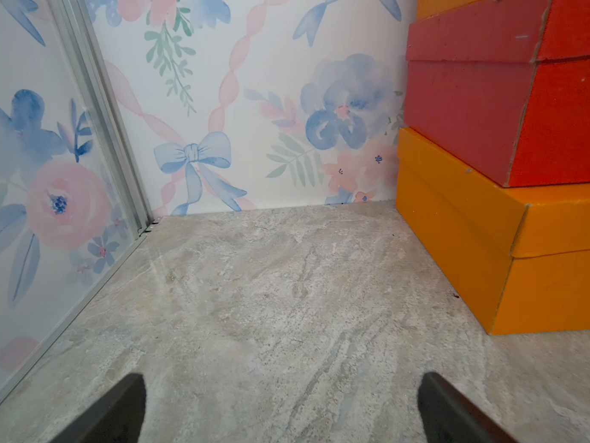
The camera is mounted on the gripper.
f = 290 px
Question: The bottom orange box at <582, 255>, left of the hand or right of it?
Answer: Right.

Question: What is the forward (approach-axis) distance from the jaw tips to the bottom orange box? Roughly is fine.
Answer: Approximately 11 cm.

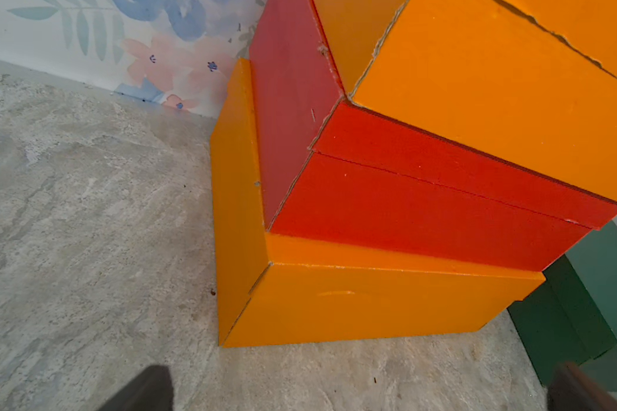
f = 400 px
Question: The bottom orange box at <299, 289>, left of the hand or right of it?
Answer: Left.

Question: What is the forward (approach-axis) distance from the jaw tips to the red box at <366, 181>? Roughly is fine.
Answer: Approximately 17 cm.

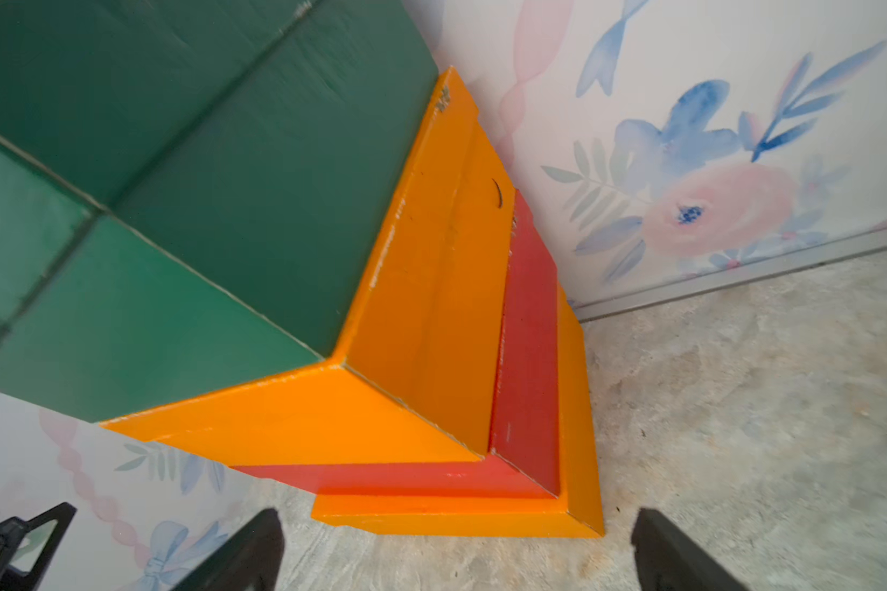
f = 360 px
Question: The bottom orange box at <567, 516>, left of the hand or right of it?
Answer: Right.

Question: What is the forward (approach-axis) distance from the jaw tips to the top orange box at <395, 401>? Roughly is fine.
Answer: Approximately 7 cm.

